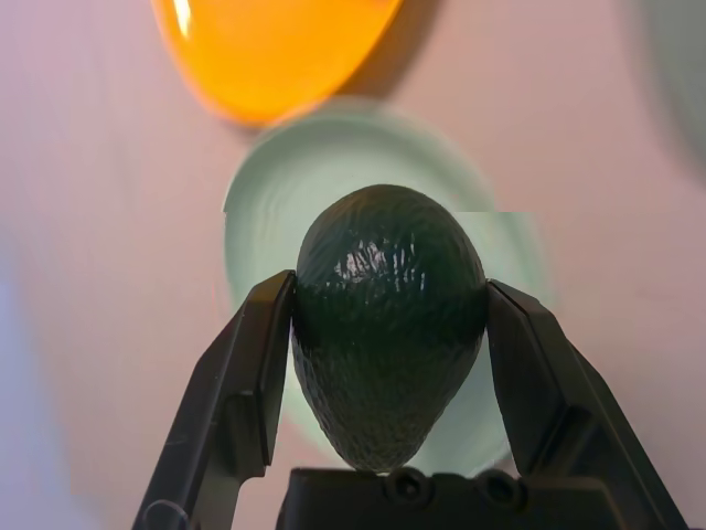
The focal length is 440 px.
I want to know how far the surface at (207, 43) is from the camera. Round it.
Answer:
approx. 0.25m
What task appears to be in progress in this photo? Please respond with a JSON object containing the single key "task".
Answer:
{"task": "moving an avocado over a plate with a gripper"}
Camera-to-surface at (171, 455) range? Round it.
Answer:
approx. 0.07m
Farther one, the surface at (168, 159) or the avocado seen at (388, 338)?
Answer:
the surface at (168, 159)
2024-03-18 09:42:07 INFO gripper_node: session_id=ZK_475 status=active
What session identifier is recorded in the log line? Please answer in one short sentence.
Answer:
The recorded session identifier is ZK_475.
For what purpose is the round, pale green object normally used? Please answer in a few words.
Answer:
Holding or serving food
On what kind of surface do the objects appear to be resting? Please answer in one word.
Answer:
Tabletop
